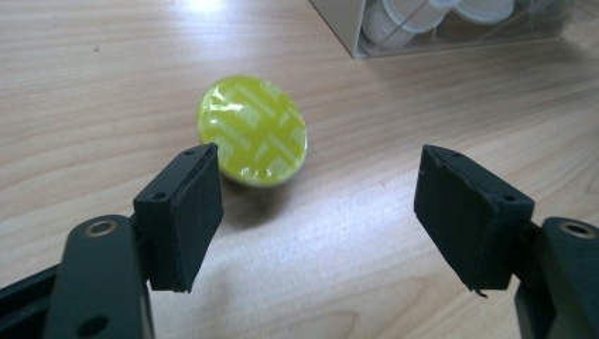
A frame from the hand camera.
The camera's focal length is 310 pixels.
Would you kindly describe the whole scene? A round item with a shiny yellow-green lid printed with pale lettering is near the middle of a light surface with a wood grain. Two black gripper fingers reach in from the left and right edges. At the top right, part of a container with clear sides holds several whitish, cup-like items.
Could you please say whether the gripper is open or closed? It is open
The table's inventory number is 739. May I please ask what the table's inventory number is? 739
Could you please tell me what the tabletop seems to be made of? Wood or wood-effect laminate
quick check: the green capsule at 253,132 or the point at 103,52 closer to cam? the green capsule at 253,132
